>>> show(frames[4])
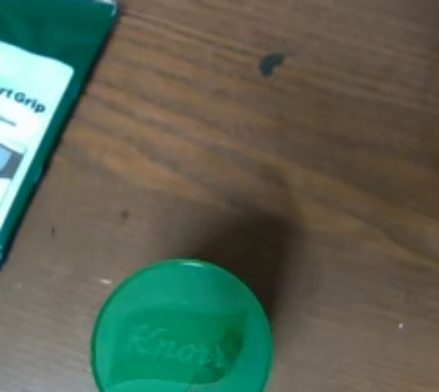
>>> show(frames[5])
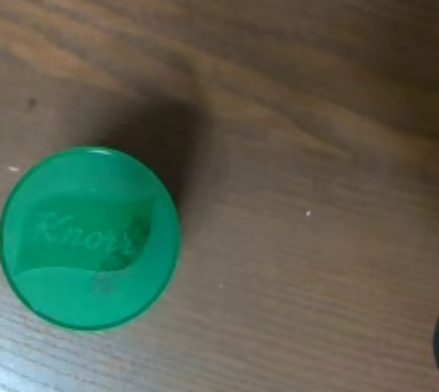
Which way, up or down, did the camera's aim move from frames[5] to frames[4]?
Up
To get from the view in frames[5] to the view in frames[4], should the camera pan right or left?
Left
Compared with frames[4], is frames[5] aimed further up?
No
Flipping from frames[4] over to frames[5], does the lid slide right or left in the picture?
Left
